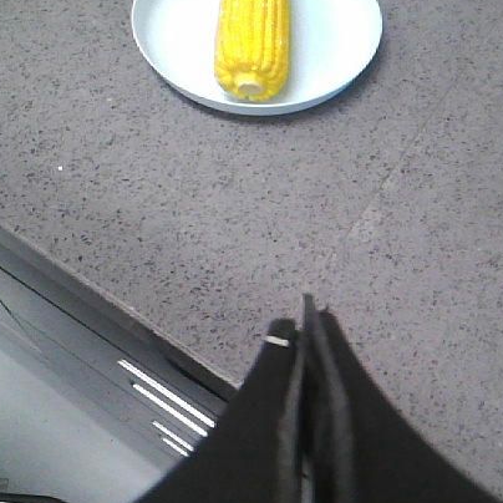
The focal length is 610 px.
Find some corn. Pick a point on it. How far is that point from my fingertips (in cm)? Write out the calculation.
Where the fingertips would meet: pixel (310, 364), depth: about 11.7 cm
Corn: pixel (253, 32), depth: about 40.4 cm
Ahead = object depth - fingertip depth = 40.4 - 11.7 = 28.7 cm
Right of the fingertips: about -3.0 cm
Down from the fingertips: about -13.9 cm
Distance = sqrt(ahead^2 + right^2 + down^2) = sqrt(28.7^2 + (-3.0)^2 + (-13.9)^2) = 32.0 cm
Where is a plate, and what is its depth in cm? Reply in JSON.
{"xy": [336, 16], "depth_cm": 48.3}
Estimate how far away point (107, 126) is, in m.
0.413
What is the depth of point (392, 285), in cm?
36.2
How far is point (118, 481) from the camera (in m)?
1.092
